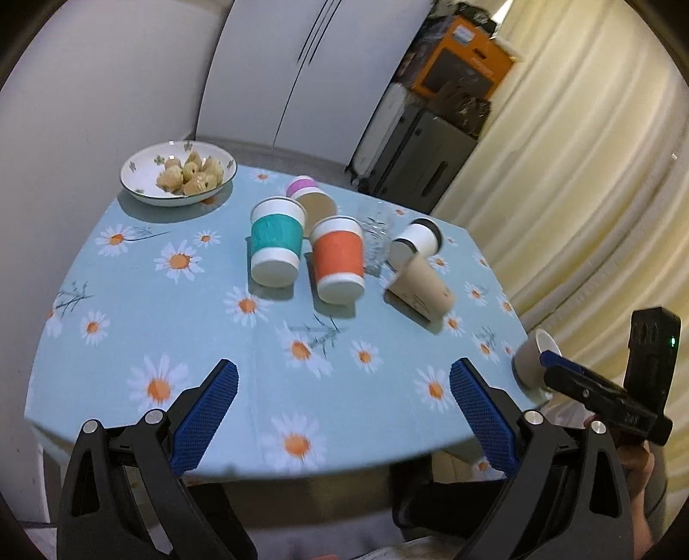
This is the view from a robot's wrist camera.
To grasp the brown paper cup near column 417, row 284, the gripper must open about 5.7 cm.
